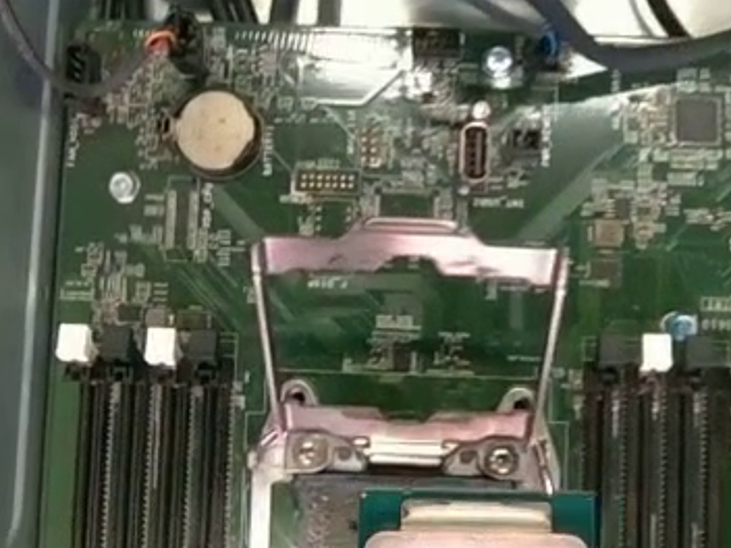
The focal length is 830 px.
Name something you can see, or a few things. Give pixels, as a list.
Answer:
- cpu cover (414, 258)

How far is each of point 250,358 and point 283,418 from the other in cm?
1.8

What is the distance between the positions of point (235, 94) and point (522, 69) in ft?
0.240

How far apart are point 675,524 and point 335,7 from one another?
6.40 inches

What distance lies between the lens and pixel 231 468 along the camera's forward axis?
205 millimetres

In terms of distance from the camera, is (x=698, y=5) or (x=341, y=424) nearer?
(x=341, y=424)

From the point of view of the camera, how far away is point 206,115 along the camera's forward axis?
0.685 feet

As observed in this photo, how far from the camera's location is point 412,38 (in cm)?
21.2

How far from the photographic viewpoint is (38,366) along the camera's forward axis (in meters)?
0.209

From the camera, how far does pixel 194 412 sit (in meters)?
0.207

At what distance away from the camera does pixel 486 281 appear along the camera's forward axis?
206mm

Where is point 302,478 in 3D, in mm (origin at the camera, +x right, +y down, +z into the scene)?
(-15, 49, 200)

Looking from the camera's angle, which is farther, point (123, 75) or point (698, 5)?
point (698, 5)

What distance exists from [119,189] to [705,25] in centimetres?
16.3

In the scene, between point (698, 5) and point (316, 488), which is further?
point (698, 5)

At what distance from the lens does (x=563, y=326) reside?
0.668ft

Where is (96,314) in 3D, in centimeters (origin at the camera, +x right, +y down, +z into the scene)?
(-6.7, 1.0, 21.2)

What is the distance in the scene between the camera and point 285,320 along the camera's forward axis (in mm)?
209
